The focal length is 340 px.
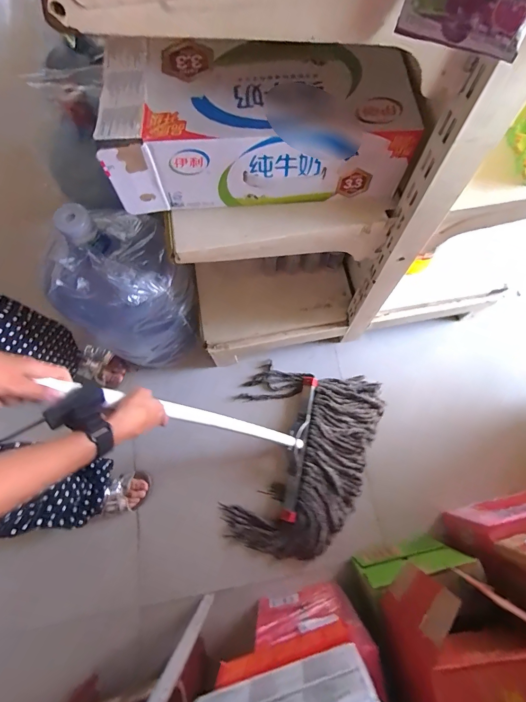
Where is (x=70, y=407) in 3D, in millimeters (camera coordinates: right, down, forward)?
(-239, 71, 433)

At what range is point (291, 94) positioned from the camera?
0.438 metres

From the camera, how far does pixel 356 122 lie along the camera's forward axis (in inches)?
16.59

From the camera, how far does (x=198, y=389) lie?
1.009 m

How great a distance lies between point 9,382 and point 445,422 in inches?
41.73

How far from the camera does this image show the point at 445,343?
1.031 metres

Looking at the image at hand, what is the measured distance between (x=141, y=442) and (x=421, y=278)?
883 mm

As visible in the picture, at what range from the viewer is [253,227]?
506 mm

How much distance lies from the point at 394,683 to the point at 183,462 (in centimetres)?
63.6

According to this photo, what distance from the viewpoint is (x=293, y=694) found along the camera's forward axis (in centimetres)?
37.1

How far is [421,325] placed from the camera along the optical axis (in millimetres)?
1037

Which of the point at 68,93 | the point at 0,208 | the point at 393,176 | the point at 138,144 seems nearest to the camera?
the point at 138,144

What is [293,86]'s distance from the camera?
0.440 m

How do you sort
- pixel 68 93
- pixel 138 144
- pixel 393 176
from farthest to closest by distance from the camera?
pixel 68 93 → pixel 393 176 → pixel 138 144

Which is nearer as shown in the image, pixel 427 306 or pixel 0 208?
pixel 427 306

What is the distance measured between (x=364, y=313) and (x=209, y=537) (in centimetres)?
80.2

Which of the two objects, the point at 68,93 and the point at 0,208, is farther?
the point at 0,208

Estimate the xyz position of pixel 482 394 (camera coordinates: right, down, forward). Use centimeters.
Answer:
(67.2, 13.3, 101.1)

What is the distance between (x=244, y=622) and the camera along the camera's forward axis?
0.849m

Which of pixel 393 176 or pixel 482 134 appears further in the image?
pixel 393 176

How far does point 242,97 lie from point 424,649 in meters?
0.764

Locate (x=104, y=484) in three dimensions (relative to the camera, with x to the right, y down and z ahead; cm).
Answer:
(-38.1, 32.3, 84.0)

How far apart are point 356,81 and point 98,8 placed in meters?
0.341
